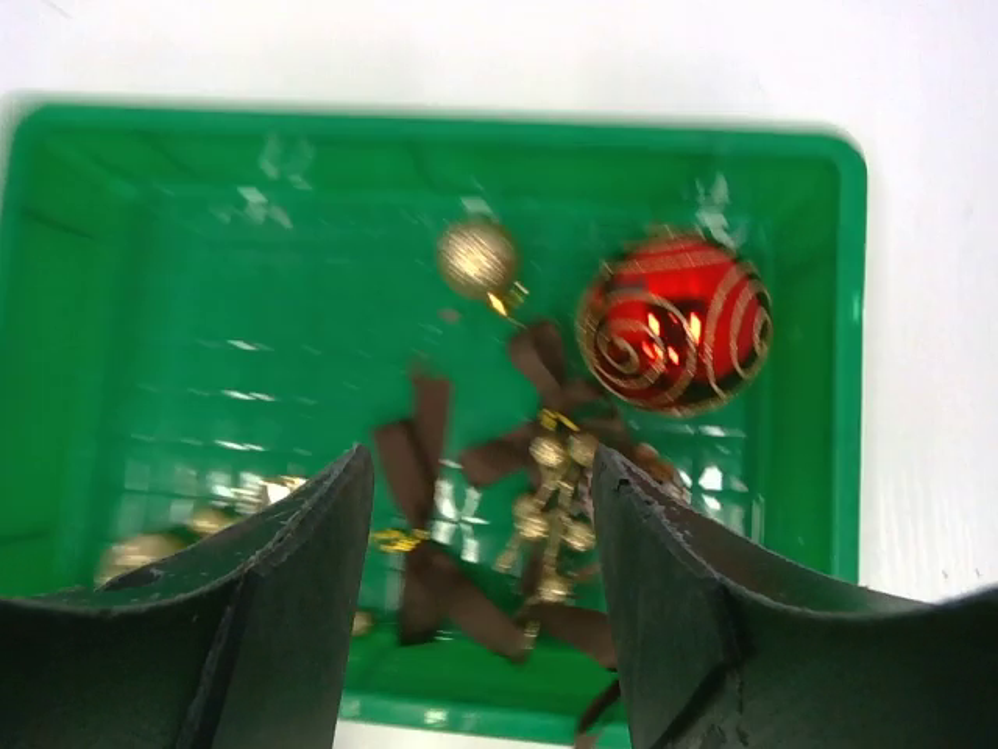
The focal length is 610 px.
How far must the jaws travel forward to reach the level of the tray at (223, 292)?
=> 6.1 inches
Give me the side offset to the tray, measured from the fingertips.
=> left by 5.4 inches
